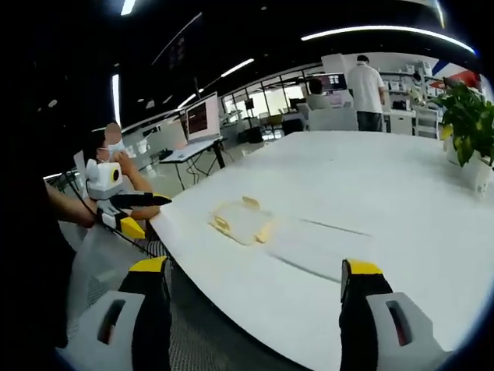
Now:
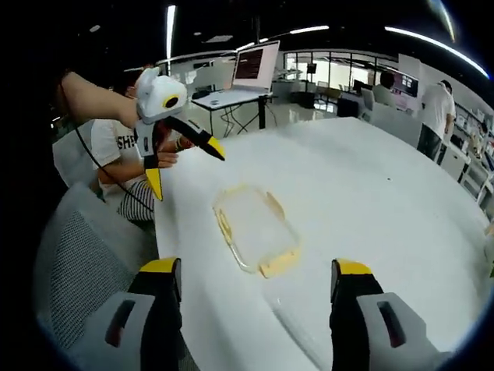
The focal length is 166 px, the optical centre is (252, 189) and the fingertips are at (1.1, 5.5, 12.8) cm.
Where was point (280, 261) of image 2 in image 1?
[267, 228]
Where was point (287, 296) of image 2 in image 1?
[282, 246]
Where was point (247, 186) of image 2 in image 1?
[226, 203]
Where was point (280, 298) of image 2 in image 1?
[278, 249]
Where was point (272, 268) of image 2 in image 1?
[264, 234]
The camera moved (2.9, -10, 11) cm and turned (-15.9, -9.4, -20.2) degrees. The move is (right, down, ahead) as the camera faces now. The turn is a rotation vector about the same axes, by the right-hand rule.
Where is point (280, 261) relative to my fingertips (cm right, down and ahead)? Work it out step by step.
Same point in image 1: (267, 228)
Lens distortion: small
Corrected for the turn = (267, 228) rotated by (15.9, 9.4, 20.2) degrees = (287, 190)
Shift in y = 190 − 261 = -71 px
Pixels from centre = 190 − 189 = 1 px
Depth = (focal length × move down − pixels from centre × move ahead) ÷ shift = (166 × (-10) − 1 × 11) ÷ (-71) = (-1660 − 11) ÷ (-71) = -1671 ÷ (-71) = 23.5 cm
Right of the camera ≈ 4.4 cm
Down from the camera ≈ 11.1 cm
Offset = (right, down, depth) − fingertips = (4.4, 11.1, 23.5) − (1.1, 5.5, 12.8) = (3.3, 5.6, 10.7) cm
Between the fingers? no
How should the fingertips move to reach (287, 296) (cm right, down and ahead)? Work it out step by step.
Same point in image 1: (282, 246)
Lens distortion: too large to triangulate
Depth by eye ≈ 18.7 cm
Right of the camera ≈ 4.7 cm
Down from the camera ≈ 14.6 cm
Offset = (right, down, depth) − fingertips = (4.7, 14.6, 18.7) − (1.1, 5.5, 12.8) = (3.6, 9.1, 5.9) cm
Between the fingers? no
